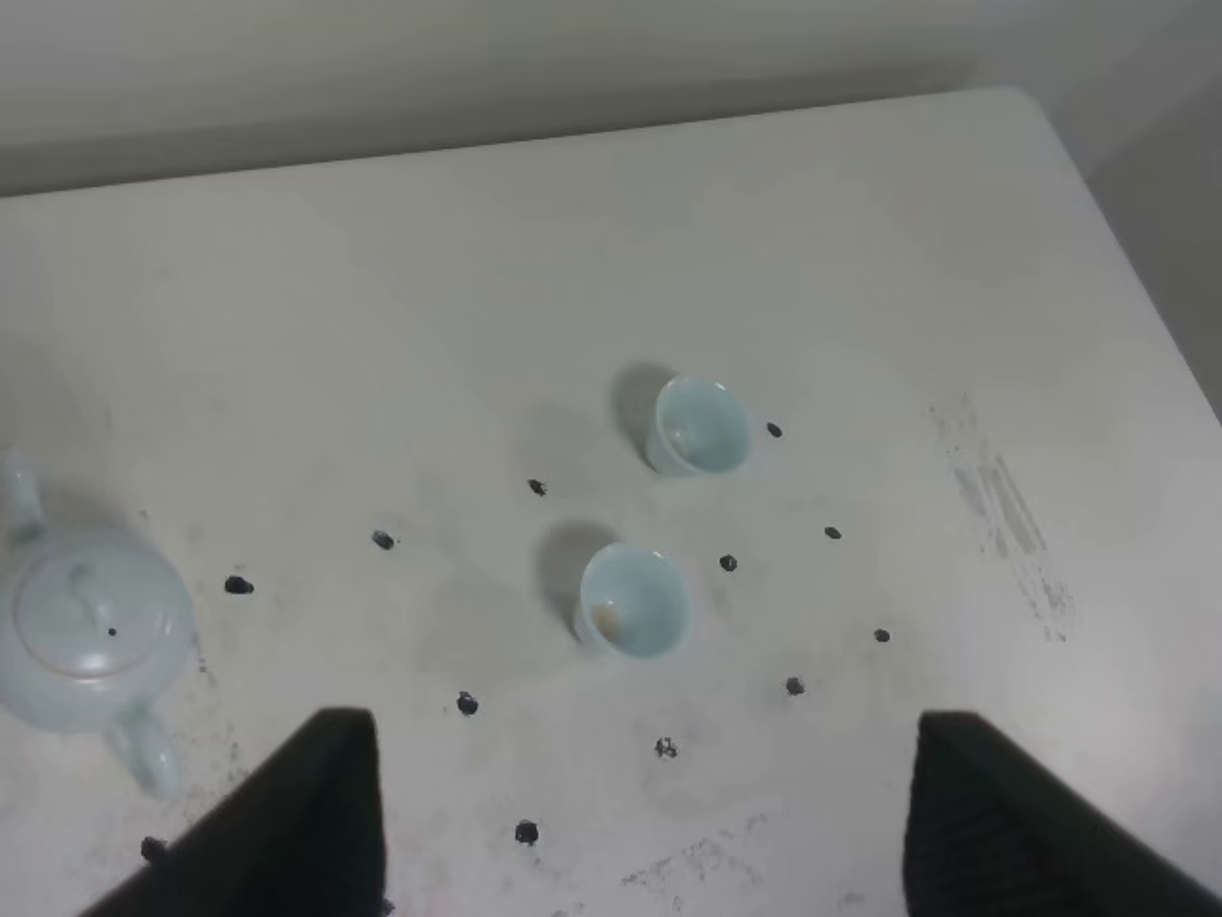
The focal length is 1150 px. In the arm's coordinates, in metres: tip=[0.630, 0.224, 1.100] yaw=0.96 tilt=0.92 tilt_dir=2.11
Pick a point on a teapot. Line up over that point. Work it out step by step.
Teapot: at (96, 610)
Going straight down, the gripper lands at: (142, 912)
Offset right in the image ≈ -0.036 m
Offset up in the image ≈ 0.095 m
Image right, in the arm's axes = (cos(yaw), sin(yaw)) = (cos(0.96), sin(0.96)) = (0.574, 0.819)
Image up, in the arm's axes = (-sin(yaw), cos(yaw)) = (-0.819, 0.574)
Move = offset right · image right + offset up · image up = -0.036 · (0.574, 0.819) + 0.095 · (-0.819, 0.574) = (-0.098, 0.025) m
Target = tip + move = (0.630, 0.224) + (-0.098, 0.025) = (0.532, 0.249) m
Length of the move = √((-0.098)² + 0.025²) = 0.101 m
Lined up to begin with (within 0.02 m)? 0.101 ≥ 0.02, so no
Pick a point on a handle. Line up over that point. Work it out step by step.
Handle: at (138, 736)
Going straight down, the gripper lands at: (142, 912)
Offset right in the image ≈ -0.010 m
Offset up in the image ≈ 0.064 m
Image right, in the arm's axes = (cos(yaw), sin(yaw)) = (cos(0.96), sin(0.96)) = (0.574, 0.819)
Image up, in the arm's axes = (-sin(yaw), cos(yaw)) = (-0.819, 0.574)
Move = offset right · image right + offset up · image up = -0.010 · (0.574, 0.819) + 0.064 · (-0.819, 0.574) = (-0.058, 0.029) m
Target = tip + move = (0.630, 0.224) + (-0.058, 0.029) = (0.572, 0.253) m
Length of the move = √((-0.058)² + 0.029²) = 0.065 m
Lined up to begin with (within 0.02 m)? 0.065 ≥ 0.02, so no
